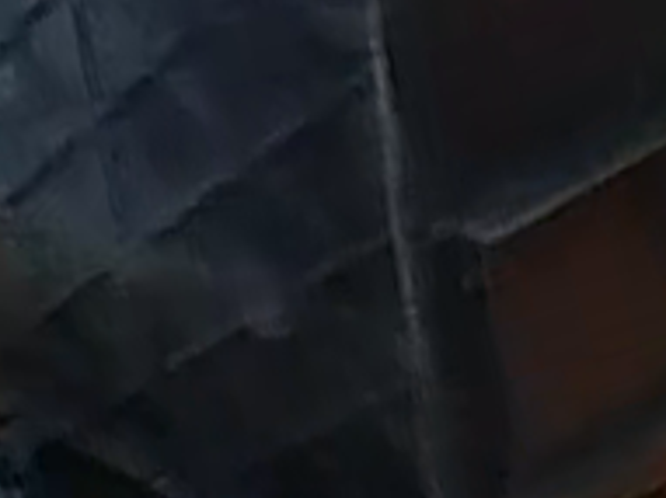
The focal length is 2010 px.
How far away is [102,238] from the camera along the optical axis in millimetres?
668

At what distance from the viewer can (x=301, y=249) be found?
599mm

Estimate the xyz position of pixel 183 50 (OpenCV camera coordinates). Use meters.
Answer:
(-0.044, -0.059, 0.603)

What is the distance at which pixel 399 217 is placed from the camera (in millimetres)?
555

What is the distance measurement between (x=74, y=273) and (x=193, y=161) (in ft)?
0.271

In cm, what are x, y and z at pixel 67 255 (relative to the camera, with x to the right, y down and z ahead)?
(-9.0, 0.3, 68.9)

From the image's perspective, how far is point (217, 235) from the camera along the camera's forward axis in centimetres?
63.6

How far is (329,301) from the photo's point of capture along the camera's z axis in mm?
598

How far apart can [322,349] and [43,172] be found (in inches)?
5.42

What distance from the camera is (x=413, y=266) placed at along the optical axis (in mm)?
559

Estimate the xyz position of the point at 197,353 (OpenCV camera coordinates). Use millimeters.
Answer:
(-44, 34, 658)

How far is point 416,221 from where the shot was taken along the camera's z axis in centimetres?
55.3

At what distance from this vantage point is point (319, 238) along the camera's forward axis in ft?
1.940

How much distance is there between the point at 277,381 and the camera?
2.066 ft
